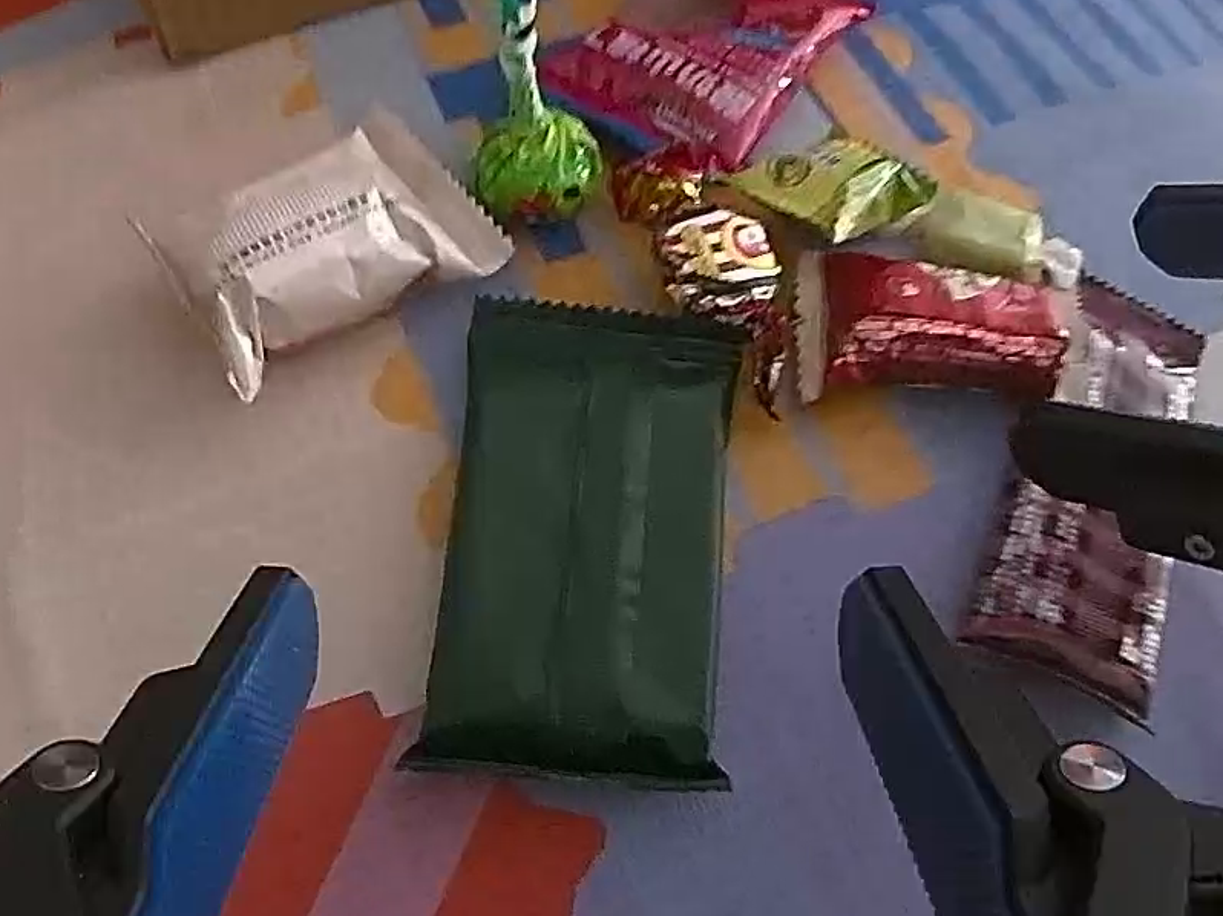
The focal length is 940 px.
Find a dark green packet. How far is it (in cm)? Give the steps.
Position in the image: (583, 549)
Endpoints: (449, 530), (722, 556)
Size in pixels = √((722 - 449)² + (556 - 530)²) = 274 px
Actual size ≈ 4.7 cm
Distance = focal length × actual size / size in pixels = 940 × 4.7 / 274 = 16.1 cm
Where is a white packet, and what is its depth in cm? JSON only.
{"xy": [322, 258], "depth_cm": 16.8}
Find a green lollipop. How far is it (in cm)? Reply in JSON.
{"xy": [537, 158], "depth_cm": 18.5}
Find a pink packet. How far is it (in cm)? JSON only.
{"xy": [705, 51], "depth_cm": 20.8}
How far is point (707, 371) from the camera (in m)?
0.178
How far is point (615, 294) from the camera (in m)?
0.194
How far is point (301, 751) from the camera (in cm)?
14.7
